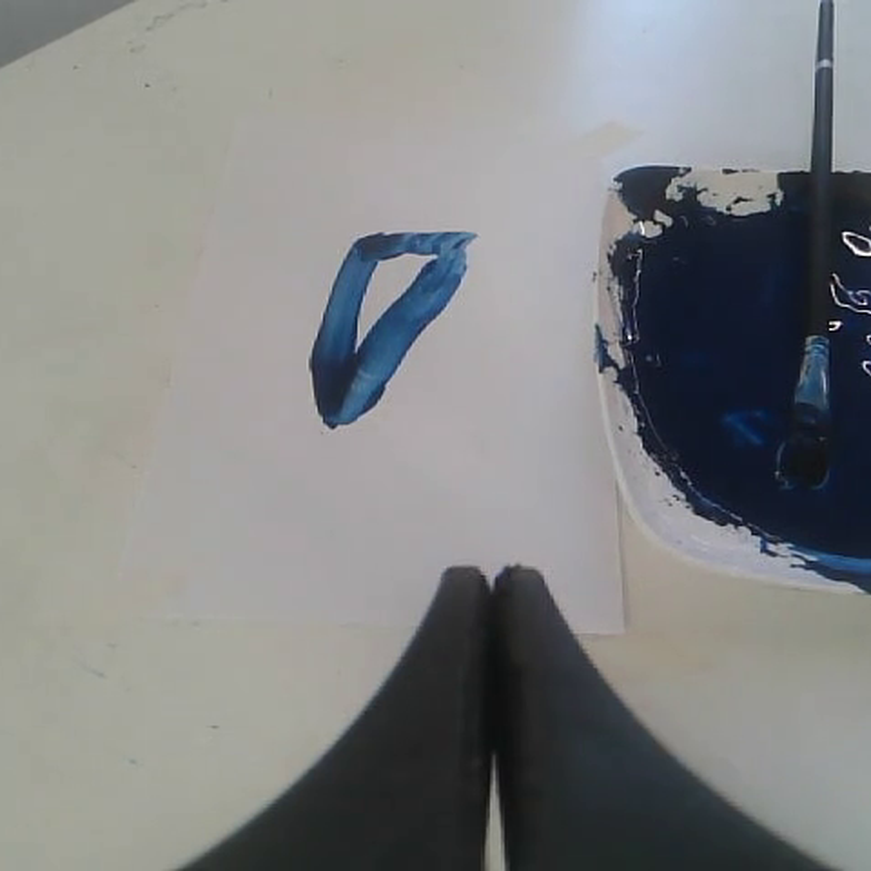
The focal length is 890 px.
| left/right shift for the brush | 14.1 centimetres to the right |
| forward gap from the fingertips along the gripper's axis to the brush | 26.0 centimetres |
